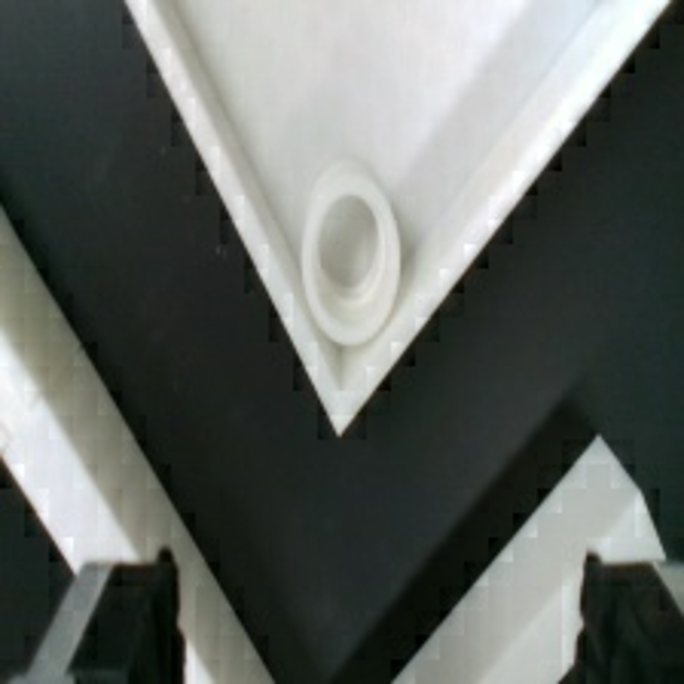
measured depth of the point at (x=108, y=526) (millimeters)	173
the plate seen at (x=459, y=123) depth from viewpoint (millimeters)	178
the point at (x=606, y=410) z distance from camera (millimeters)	201
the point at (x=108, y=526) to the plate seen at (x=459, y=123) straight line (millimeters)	151
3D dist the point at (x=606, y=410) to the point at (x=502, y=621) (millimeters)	66
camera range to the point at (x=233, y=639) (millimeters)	195
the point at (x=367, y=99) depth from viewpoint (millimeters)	176
